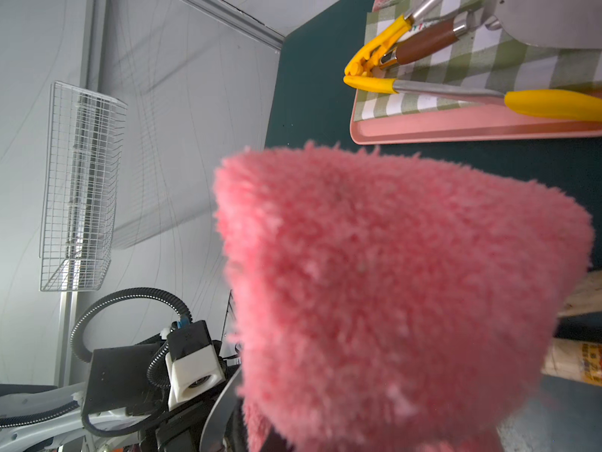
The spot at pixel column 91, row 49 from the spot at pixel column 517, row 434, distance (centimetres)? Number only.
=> 88.9
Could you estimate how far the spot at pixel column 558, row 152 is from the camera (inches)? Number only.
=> 7.2
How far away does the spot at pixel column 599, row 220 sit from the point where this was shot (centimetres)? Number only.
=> 16.2
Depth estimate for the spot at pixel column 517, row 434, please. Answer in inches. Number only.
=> 7.5
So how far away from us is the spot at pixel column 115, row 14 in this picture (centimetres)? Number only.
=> 58.6
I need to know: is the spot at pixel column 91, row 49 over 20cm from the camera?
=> Yes
